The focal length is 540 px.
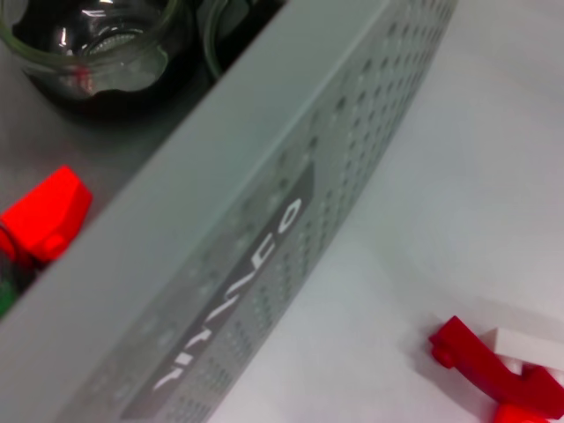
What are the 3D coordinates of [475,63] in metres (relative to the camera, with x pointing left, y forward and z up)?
(-0.090, 0.246, 0.069)

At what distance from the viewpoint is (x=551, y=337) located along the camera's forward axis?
0.20m

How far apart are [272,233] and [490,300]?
132mm

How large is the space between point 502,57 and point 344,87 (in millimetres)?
183

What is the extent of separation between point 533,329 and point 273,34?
0.593ft

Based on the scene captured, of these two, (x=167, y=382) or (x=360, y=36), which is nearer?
(x=360, y=36)

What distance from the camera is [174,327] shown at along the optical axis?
84mm

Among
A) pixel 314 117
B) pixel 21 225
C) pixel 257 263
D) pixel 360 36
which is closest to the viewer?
pixel 360 36

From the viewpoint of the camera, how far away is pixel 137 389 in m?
0.09

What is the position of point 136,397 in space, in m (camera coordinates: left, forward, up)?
(0.022, 0.087, -0.029)

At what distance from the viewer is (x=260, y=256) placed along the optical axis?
10.8cm

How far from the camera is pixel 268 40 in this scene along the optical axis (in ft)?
0.20

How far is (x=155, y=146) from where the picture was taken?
0.23 m

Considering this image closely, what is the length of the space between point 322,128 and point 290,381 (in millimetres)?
126

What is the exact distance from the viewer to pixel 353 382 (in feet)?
0.65

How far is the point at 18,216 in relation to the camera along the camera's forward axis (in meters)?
0.20

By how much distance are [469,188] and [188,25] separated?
131 millimetres

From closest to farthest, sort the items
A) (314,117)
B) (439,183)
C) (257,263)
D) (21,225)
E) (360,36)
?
(360,36) < (314,117) < (257,263) < (21,225) < (439,183)

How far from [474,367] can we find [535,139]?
0.10 m

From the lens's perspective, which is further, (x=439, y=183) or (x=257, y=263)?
(x=439, y=183)

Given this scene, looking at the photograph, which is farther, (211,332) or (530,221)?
(530,221)

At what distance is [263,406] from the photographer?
0.637 ft

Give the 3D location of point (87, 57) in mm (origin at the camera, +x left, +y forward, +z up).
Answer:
(66, 190, 55)
